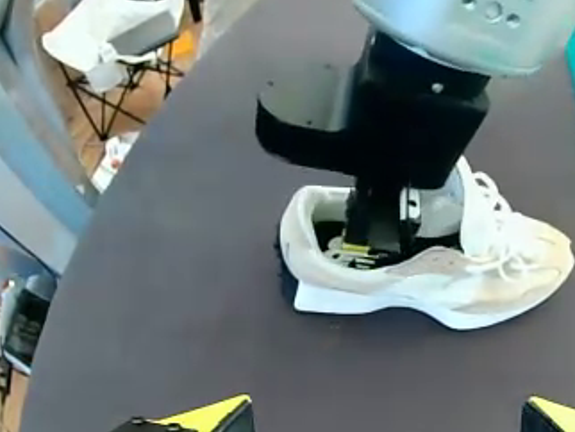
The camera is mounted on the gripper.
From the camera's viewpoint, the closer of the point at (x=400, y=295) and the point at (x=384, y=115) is the point at (x=384, y=115).
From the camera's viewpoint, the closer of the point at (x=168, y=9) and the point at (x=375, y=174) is the point at (x=375, y=174).
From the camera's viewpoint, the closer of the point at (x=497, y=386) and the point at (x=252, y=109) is the point at (x=497, y=386).
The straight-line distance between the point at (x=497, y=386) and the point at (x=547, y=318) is 0.096 metres.
